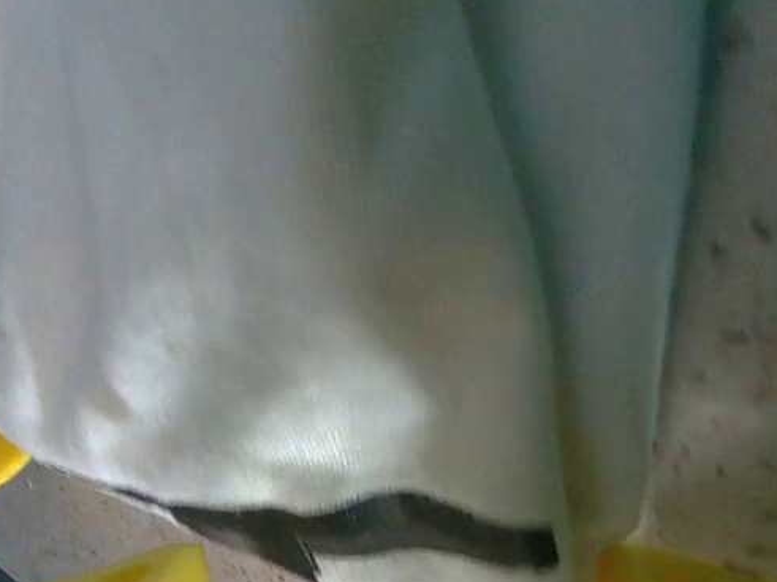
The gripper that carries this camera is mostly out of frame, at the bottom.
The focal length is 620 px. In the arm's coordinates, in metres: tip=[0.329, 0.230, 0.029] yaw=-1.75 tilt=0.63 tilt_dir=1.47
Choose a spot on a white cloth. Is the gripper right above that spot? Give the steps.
White cloth: pixel (257, 231)
Spot straight below the gripper: (417, 552)
Gap right in the image: about -0.029 m
Gap up in the image: about 0.047 m
Image right, in the arm's axes = (cos(yaw), sin(yaw)) = (cos(-1.75), sin(-1.75)) = (-0.178, -0.984)
Image up, in the arm's axes = (-sin(yaw), cos(yaw)) = (0.984, -0.178)
Move = gap right * image right + gap up * image up = -0.029 * (-0.178, -0.984) + 0.047 * (0.984, -0.178) = (0.051, 0.020) m
Goal = tip + move = (0.329, 0.230) + (0.051, 0.020) = (0.380, 0.250) m
Distance to move = sqrt(0.051^2 + 0.020^2) = 0.055 m
Lined up (within 0.02 m)? 0.055 >= 0.02, so no
